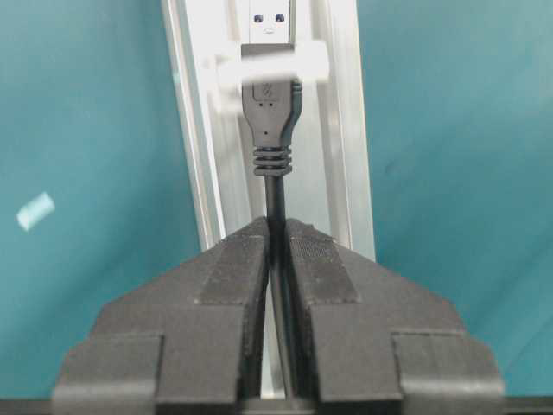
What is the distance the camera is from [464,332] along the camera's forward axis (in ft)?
0.268

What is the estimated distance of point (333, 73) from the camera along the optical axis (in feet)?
0.611

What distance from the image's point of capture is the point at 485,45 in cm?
24.6

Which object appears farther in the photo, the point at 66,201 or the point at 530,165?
the point at 530,165

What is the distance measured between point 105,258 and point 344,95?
3.87 inches

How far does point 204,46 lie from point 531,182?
7.33 inches

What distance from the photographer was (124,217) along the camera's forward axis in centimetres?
19.3

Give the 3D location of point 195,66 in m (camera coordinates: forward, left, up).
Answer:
(0.167, 0.023, 0.045)

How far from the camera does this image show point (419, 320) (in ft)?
0.276

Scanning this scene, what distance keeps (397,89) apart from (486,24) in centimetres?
5.3

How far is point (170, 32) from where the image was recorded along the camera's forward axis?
0.182 m

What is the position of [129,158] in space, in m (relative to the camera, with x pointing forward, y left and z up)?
(0.189, 0.049, 0.019)

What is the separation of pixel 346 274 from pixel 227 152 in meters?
0.084

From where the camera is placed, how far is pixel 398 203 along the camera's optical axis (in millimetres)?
243

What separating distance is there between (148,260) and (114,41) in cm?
7.4

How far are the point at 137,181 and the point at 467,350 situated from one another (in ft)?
0.454

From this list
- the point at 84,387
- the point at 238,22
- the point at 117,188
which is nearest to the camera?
the point at 84,387

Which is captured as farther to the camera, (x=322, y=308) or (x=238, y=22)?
(x=238, y=22)

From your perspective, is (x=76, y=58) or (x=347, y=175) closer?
(x=76, y=58)

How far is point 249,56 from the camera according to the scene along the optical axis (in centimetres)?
13.1

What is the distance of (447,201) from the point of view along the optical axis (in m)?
0.255

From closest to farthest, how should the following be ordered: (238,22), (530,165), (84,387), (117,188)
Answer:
(84,387) < (238,22) < (117,188) < (530,165)

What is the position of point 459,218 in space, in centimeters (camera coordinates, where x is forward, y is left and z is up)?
(26.0, -8.6, -0.1)
